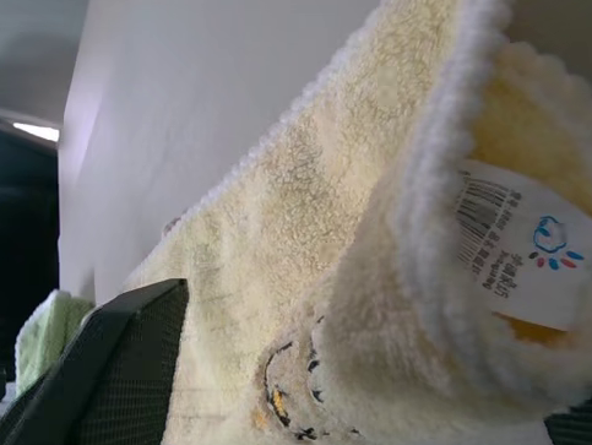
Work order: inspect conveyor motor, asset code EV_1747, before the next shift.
Input: Is it the spot at pixel (x=432, y=4) or the white label at pixel (x=514, y=249) that's closer to the camera?
Output: the white label at pixel (x=514, y=249)
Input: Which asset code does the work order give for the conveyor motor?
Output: The asset code for the conveyor motor is EV_1747.
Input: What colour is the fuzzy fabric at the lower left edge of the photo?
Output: The fuzzy fabric there is pale green.
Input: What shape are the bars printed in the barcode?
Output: Thin, straight parallel strips
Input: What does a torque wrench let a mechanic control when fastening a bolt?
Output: It lets the mechanic control how much turning force is applied to the bolt.
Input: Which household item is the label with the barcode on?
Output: Towel
